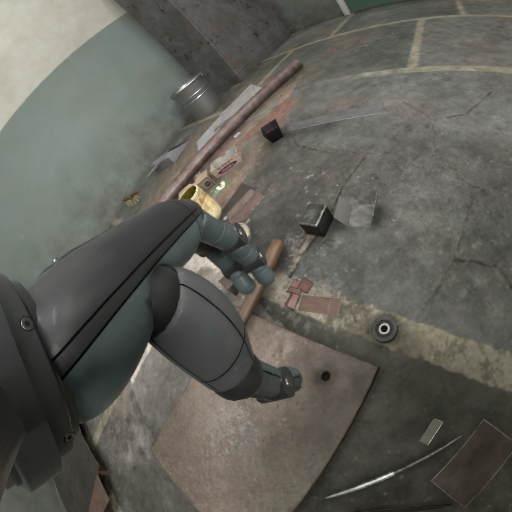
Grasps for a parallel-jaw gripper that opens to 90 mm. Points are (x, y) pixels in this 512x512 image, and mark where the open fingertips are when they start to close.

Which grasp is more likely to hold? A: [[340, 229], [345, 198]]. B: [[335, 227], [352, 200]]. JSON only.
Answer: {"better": "A", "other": "blocked"}

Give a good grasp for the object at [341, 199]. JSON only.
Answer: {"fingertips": [[342, 227], [347, 199]]}

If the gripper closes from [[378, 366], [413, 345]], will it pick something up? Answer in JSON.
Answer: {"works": false, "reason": "misses"}

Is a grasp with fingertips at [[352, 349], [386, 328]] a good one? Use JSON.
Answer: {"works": false, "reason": "finger_hits_object"}

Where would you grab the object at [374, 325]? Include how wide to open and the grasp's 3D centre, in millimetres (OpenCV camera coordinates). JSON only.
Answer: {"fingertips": [[368, 341], [402, 319]], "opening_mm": 63, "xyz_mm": [198, 114, 356]}

